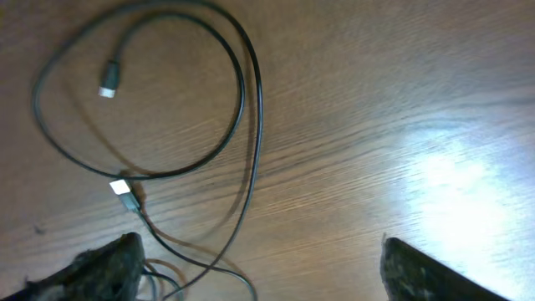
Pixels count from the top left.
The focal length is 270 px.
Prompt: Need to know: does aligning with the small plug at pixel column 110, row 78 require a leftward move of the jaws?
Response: Yep.

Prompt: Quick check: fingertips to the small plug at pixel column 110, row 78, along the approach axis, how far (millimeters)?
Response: 132

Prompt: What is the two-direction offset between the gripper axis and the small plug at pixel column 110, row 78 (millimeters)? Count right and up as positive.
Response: [-116, 37]

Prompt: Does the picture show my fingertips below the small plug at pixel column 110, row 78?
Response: Yep.

